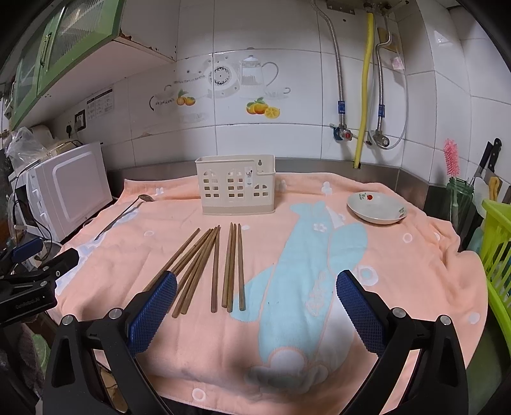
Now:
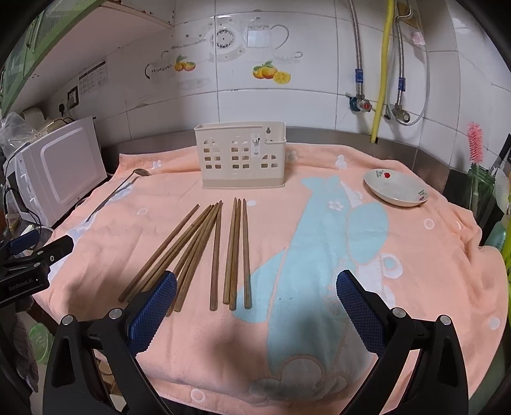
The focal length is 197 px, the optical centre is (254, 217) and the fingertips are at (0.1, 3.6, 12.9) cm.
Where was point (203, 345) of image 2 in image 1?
[205, 340]
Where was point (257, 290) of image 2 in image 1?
[250, 297]
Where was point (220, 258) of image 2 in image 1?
[219, 271]
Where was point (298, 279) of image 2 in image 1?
[285, 288]
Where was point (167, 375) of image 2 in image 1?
[173, 366]
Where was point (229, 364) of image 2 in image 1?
[227, 355]
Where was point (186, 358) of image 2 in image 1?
[191, 351]
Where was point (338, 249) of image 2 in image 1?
[320, 263]
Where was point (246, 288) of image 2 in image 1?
[241, 294]
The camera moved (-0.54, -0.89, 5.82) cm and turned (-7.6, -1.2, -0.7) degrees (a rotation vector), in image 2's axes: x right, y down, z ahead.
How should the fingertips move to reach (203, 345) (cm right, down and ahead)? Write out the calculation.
Match in image 1: (205, 340)
Lens distortion: large, but it has little effect on this depth
Corrected for the turn = (205, 340) rotated by (7.6, 1.2, 0.7) degrees = (211, 305)
Shift in y = 305 - 345 = -40 px
Pixels from centre = 305 - 217 = 88 px
Depth = (focal length · move down - pixels from centre · move ahead) / shift = (197 · (-0.89) - 88 · 5.82) / (-40) = (-175.33 - 512.16) / (-40) = -687.49 / (-40) = 17.2 cm
Right of the camera ≈ -5.5 cm
Down from the camera ≈ 13.7 cm
From the fingertips = (right, down, depth) - fingertips = (-5.5, 13.7, 17.2) - (0.1, 3.6, 12.9) = (-5.6, 10.1, 4.3) cm
If I closed now, would that point be between the fingertips? no
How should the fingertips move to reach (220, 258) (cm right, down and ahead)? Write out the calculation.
Match in image 1: (219, 271)
Lens distortion: too large to triangulate
Depth by eye ≈ 27.2 cm
Right of the camera ≈ -4.8 cm
Down from the camera ≈ 5.8 cm
From the fingertips = (right, down, depth) - fingertips = (-4.8, 5.8, 27.2) - (0.1, 3.6, 12.9) = (-4.9, 2.2, 14.3) cm
If I closed now, would that point be between the fingertips? no
